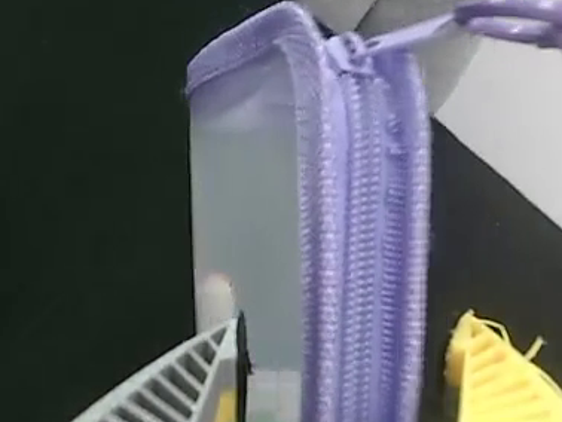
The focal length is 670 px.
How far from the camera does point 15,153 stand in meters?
0.259

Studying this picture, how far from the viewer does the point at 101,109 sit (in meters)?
0.293

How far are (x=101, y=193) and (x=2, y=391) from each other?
8.6 cm

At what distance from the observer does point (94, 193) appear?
275 millimetres

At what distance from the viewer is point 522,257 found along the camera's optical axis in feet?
1.614

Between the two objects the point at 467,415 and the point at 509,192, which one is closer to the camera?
the point at 467,415

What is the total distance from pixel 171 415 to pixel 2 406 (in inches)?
5.84

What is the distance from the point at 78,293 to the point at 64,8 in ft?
0.424

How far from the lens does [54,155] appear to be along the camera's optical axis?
0.884ft

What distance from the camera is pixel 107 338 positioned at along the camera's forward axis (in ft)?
0.846

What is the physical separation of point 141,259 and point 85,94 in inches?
2.97

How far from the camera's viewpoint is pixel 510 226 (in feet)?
1.635

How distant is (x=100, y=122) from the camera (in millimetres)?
290

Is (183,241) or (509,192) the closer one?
(183,241)

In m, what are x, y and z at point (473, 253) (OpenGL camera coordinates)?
(0.129, -0.028, -0.452)

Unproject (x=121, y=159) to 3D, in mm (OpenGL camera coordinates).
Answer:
(-69, 22, -290)

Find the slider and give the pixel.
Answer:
(348,49)

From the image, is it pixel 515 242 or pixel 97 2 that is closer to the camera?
pixel 97 2
